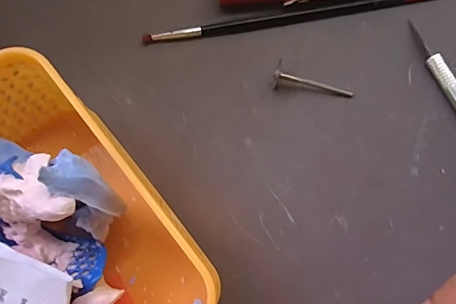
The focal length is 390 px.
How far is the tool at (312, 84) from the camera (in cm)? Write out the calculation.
Opposite edges: (277, 64), (352, 97)
Real size parallel to the image plane ≈ 4.4 cm
Size in pixels = √((352 − 277)² + (97 − 64)²) = 82 px
Distance from the camera = focal length × real size ÷ size in pixels = 390 × 4.4 ÷ 82 = 20.9 cm
